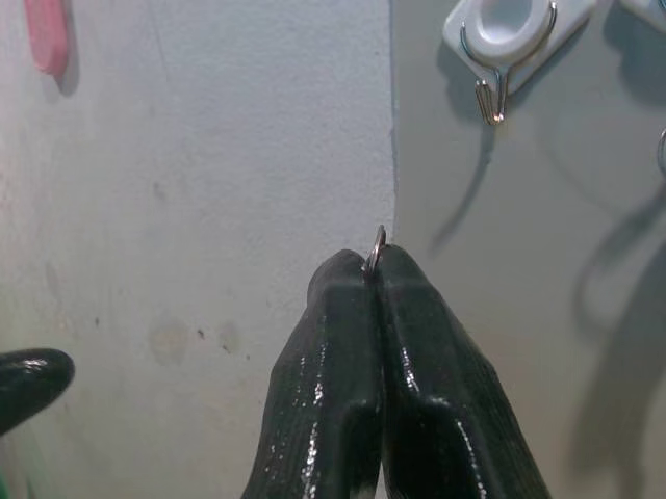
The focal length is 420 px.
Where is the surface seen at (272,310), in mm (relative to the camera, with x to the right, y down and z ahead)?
(-37, 41, 262)

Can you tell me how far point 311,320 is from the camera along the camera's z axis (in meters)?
0.07

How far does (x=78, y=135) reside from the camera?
431 mm

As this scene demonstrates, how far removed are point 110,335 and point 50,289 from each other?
21.9 cm

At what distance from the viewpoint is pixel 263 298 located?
0.874ft

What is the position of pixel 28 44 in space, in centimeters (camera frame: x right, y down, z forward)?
(-31.7, -20.9, 44.4)

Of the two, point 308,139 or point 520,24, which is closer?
point 520,24

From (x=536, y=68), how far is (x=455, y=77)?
0.096 ft

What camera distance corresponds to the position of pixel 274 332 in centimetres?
26.4

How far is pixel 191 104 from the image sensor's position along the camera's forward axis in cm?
29.1

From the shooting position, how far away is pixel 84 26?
1.217 ft

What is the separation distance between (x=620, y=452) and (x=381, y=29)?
0.18m

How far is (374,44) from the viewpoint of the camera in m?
0.18

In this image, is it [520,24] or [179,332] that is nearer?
[520,24]

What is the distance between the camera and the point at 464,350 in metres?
0.07

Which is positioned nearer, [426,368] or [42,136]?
[426,368]

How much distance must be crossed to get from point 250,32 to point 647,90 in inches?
7.70

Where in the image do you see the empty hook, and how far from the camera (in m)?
(500, 99), 0.148 m

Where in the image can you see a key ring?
(375, 251)
